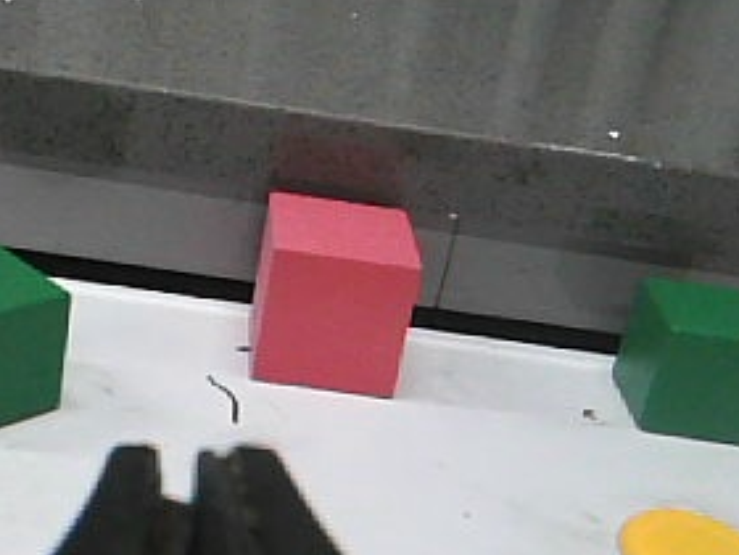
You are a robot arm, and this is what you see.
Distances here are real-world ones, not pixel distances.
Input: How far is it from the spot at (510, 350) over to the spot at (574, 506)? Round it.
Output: 12 cm
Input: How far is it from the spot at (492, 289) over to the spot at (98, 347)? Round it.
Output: 19 cm
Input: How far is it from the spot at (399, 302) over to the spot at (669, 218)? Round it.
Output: 14 cm
